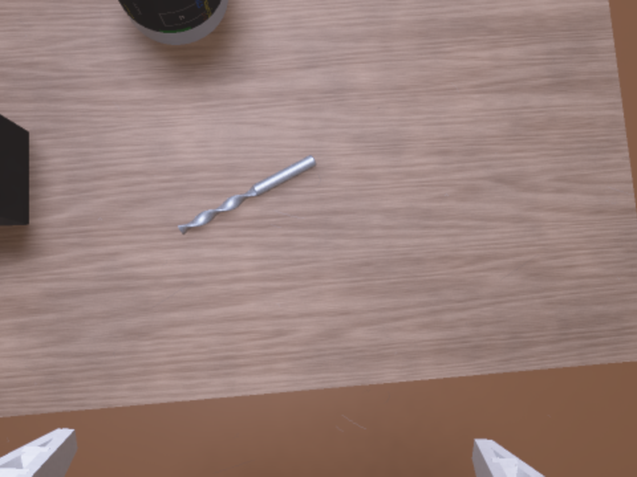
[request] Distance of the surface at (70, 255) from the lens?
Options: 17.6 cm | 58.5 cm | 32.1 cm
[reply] 32.1 cm
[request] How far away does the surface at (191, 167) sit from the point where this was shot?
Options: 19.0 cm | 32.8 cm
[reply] 32.8 cm
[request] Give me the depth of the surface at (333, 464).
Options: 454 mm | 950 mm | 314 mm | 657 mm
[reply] 314 mm
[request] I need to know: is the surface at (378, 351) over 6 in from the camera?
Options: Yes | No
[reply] Yes
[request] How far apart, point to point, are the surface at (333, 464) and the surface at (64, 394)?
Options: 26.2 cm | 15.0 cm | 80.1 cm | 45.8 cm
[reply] 15.0 cm
